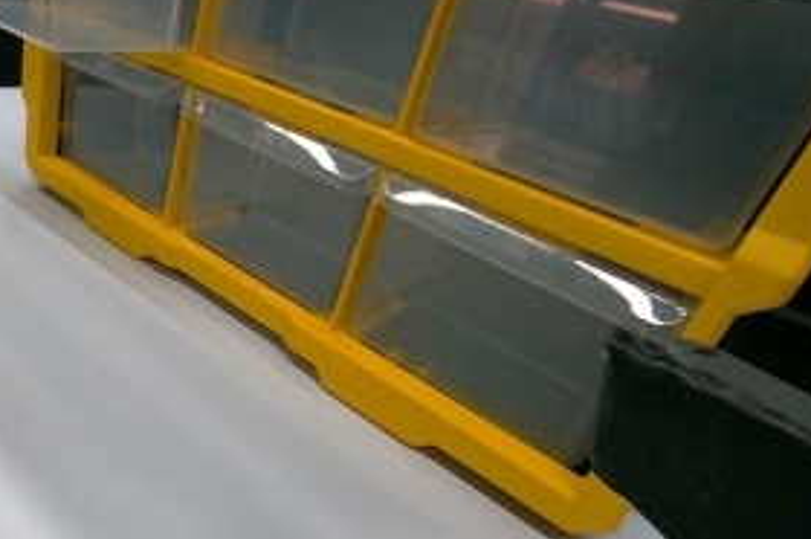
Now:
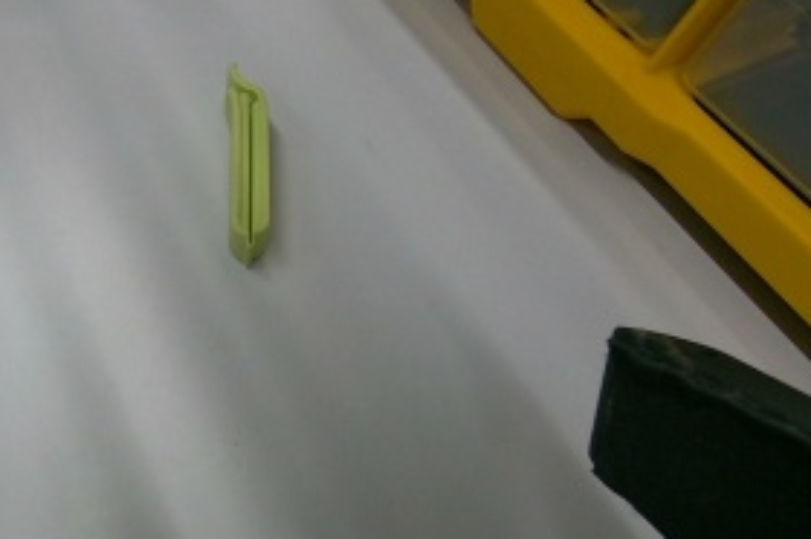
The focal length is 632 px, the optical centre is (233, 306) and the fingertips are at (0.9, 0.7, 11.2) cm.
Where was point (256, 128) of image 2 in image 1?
out of view
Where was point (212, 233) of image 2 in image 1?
out of view
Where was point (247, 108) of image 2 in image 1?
out of view
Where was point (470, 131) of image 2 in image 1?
[85, 266]
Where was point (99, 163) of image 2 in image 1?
out of view
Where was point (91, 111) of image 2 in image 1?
out of view
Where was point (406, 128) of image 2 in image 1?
[47, 266]
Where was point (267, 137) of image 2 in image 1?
out of view
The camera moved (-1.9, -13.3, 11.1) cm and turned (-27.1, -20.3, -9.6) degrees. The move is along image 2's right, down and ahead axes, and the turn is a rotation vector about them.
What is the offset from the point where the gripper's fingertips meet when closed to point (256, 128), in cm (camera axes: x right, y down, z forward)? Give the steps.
In image 1: out of view, so can't triangulate
Depth ≈ 17.9 cm
Right of the camera = (x - centre x) · depth / focal length = (256 - 233) · 17.9 / 632 = 0.7 cm
Down from the camera = (y - centre y) · depth / focal length = (128 - 306) · 17.9 / 632 = -5.0 cm
Offset = (right, down, depth) - fingertips = (0.7, -5.0, 17.9) - (0.9, 0.7, 11.2) = (-0.2, -5.7, 6.7) cm
Between the fingers? no
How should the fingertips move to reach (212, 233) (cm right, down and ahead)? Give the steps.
In image 1: out of view, so can't triangulate
Depth ≈ 17.6 cm
Right of the camera = (x - centre x) · depth / focal length = (212 - 233) · 17.6 / 632 = -0.6 cm
Down from the camera = (y - centre y) · depth / focal length = (233 - 306) · 17.6 / 632 = -2.0 cm
Offset = (right, down, depth) - fingertips = (-0.6, -2.0, 17.6) - (0.9, 0.7, 11.2) = (-1.5, -2.7, 6.4) cm
Between the fingers? no
